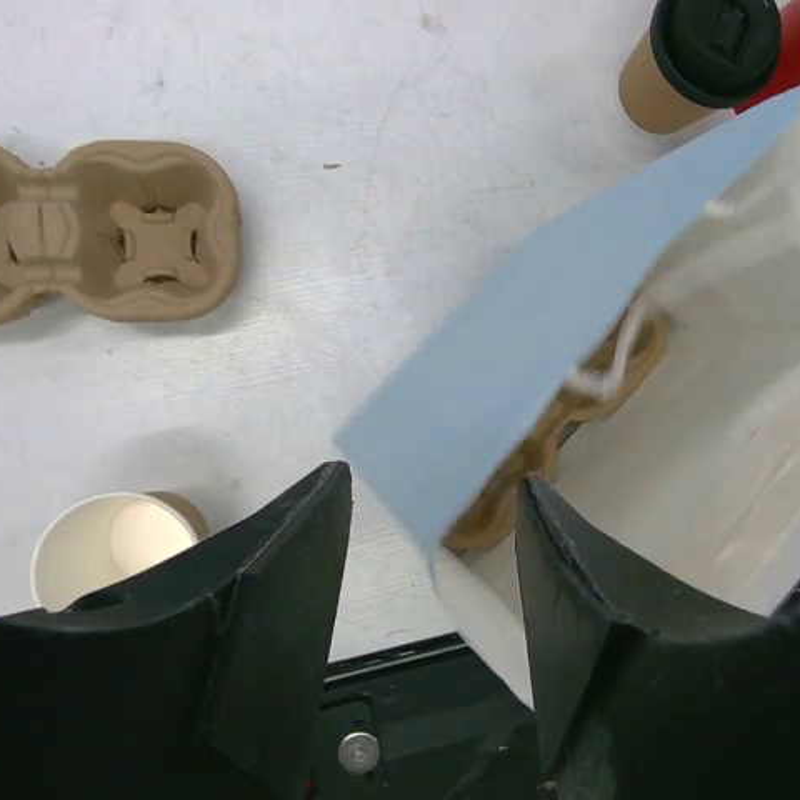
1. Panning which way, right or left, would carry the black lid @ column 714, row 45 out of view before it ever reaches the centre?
left
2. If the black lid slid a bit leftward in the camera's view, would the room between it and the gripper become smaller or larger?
smaller
